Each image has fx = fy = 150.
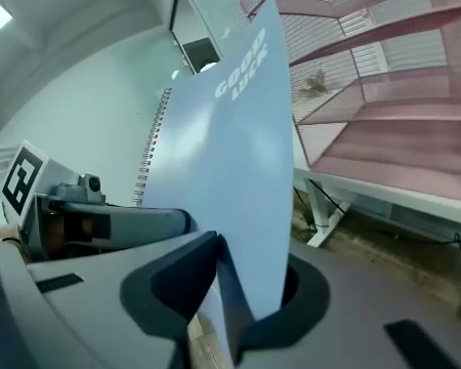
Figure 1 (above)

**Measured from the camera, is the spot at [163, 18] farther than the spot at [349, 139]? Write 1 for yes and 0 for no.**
1

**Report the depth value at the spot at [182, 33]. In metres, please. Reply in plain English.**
The distance from the camera to the spot at [182, 33] is 1.59 m.

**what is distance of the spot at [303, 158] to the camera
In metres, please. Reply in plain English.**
Relative to the camera, the spot at [303, 158] sits at a depth of 0.27 m.

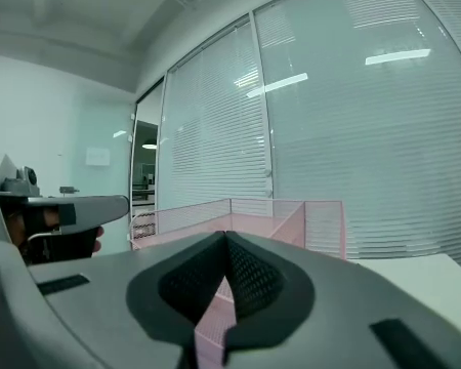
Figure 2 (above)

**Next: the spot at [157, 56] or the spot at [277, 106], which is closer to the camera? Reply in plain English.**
In this photo, of the spot at [157, 56] and the spot at [277, 106], the one closer to the camera is the spot at [277, 106].

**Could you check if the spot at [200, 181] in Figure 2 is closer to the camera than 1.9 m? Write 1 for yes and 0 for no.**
1

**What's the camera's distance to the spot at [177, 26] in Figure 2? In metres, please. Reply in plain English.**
The camera sees the spot at [177, 26] in Figure 2 at a depth of 1.25 m.

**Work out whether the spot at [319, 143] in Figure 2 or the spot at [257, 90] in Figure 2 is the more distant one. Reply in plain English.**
Of the spot at [319, 143] in Figure 2 and the spot at [257, 90] in Figure 2, the more distant from the viewpoint is the spot at [257, 90] in Figure 2.

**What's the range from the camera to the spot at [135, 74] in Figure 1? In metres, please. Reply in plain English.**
In camera coordinates, the spot at [135, 74] in Figure 1 has a depth of 1.44 m.

